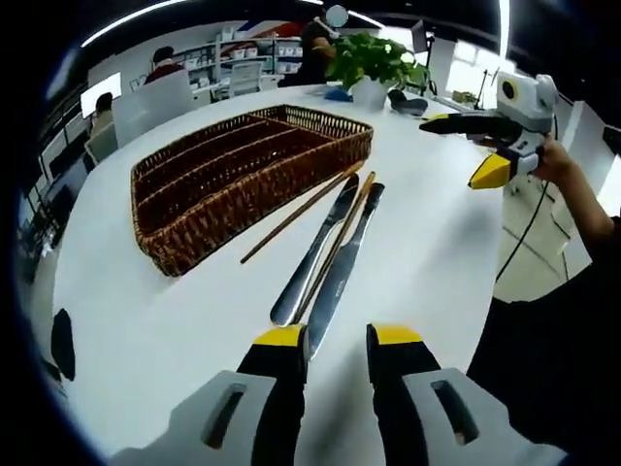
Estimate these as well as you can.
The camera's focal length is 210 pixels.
hey which is further back, the potted plant at (374, 66) or the spot at pixel (331, 97)
A) the potted plant at (374, 66)
B) the spot at pixel (331, 97)
Answer:
B
Estimate how far from the lens the wicker basket at (195, 209) is.
A) 5 inches
B) 10 inches
Answer:
A
How far is the spot at pixel (176, 294) from me, looking through this camera?
A) 6 inches
B) 2 inches
C) 3 inches
Answer:
A
State how much farther from the camera the spot at pixel (232, 187) is than the spot at pixel (397, 345).
A) 25 inches
B) 12 inches
C) 6 inches
D) 3 inches
Answer:
D
Could you estimate how much farther the spot at pixel (397, 78) is from the camera than the spot at pixel (286, 330)?
A) 42 inches
B) 25 inches
C) 16 inches
Answer:
C
I'd like the distance from the camera to the spot at pixel (293, 67).
A) 122 inches
B) 57 inches
C) 258 inches
Answer:
A
Determine the distance from the spot at pixel (293, 67) to the potted plant at (374, 66).
A) 446 inches
B) 743 inches
C) 160 inches
D) 267 inches
Answer:
C
